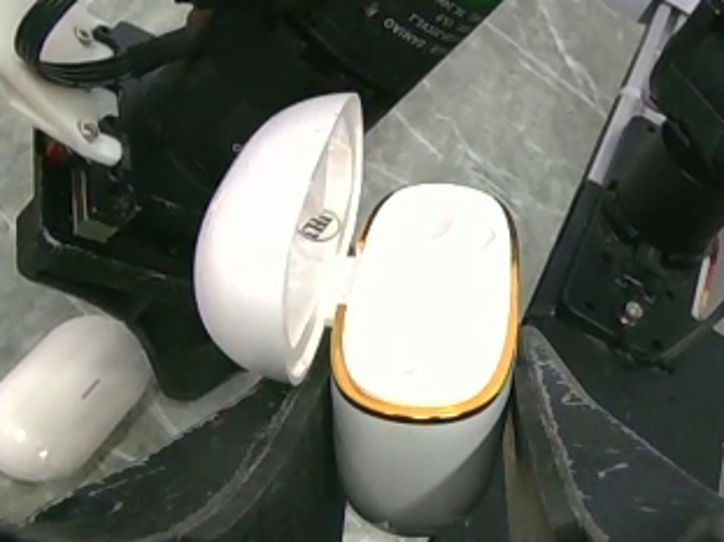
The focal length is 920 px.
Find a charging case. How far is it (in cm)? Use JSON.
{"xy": [417, 296], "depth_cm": 11.8}
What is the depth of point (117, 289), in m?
0.256
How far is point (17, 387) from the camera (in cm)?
30.6
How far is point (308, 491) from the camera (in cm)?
10.0
